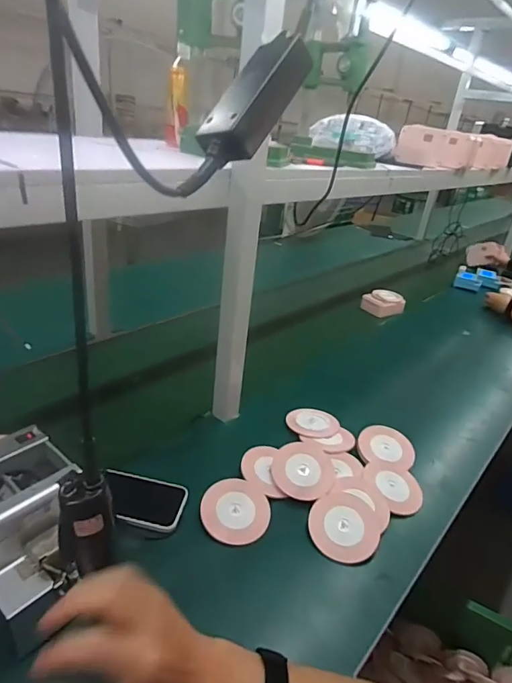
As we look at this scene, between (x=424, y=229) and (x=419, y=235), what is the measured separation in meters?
0.035

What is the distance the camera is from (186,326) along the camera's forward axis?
1.130 m

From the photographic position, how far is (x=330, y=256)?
90.63 inches

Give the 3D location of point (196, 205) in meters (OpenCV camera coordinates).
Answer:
(-0.088, -0.199, 0.640)

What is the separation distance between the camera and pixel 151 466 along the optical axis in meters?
0.684

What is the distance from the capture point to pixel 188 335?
44.58 inches

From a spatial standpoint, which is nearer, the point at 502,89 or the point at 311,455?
the point at 311,455

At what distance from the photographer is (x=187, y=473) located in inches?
26.65

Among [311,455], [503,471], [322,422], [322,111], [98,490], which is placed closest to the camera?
[98,490]

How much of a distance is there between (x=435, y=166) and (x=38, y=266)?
1017mm

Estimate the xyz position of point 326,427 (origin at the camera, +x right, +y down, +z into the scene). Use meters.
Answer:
(0.132, 0.161, 0.814)

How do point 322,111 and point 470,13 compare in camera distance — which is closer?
point 322,111

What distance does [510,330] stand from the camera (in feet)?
4.659

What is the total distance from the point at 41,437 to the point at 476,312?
1.428 metres

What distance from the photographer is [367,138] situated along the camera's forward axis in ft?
3.589

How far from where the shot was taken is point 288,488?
2.222 feet

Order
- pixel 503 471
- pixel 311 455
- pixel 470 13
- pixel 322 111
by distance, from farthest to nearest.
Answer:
pixel 470 13 → pixel 503 471 → pixel 322 111 → pixel 311 455

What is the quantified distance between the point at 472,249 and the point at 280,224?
2.700ft

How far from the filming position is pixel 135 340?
1.103m

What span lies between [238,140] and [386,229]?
1.966m

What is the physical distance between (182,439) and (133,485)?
5.48 inches

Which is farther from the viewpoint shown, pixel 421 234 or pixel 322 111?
pixel 421 234

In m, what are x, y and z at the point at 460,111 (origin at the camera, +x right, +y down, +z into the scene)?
(0.888, -0.998, 1.892)
